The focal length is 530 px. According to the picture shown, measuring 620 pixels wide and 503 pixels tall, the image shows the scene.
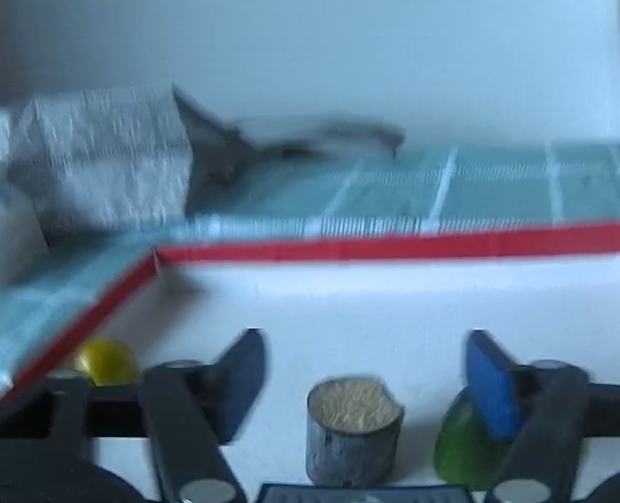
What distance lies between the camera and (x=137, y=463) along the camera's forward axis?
203 mm

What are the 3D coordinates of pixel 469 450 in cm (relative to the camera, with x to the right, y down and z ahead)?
(5.2, 6.8, 16.7)

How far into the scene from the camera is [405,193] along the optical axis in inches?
17.03

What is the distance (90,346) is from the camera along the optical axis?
0.26 metres

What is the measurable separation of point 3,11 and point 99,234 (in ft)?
2.15

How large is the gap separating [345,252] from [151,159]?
24.0 cm

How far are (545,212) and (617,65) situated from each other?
28.4cm

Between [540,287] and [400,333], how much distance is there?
0.264 ft

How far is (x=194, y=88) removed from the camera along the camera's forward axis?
2.484 ft

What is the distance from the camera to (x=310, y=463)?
0.633 feet

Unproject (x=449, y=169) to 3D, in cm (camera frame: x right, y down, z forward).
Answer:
(12.4, -7.3, 46.1)

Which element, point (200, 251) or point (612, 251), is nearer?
point (612, 251)

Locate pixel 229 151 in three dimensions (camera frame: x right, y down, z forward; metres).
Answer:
(-0.082, -0.100, 0.534)

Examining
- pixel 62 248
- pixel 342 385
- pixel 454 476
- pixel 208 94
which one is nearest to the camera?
pixel 454 476

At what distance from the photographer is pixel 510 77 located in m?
0.60

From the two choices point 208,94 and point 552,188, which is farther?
point 208,94

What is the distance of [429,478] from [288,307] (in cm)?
14.9

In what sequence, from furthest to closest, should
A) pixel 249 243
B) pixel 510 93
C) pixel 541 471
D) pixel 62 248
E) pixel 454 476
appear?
pixel 510 93, pixel 62 248, pixel 249 243, pixel 454 476, pixel 541 471

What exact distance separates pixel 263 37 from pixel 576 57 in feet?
1.34

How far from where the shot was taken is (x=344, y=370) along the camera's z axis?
0.25 meters

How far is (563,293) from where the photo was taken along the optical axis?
260mm

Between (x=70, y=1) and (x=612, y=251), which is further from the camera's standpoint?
(x=70, y=1)

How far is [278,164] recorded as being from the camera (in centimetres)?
57.0
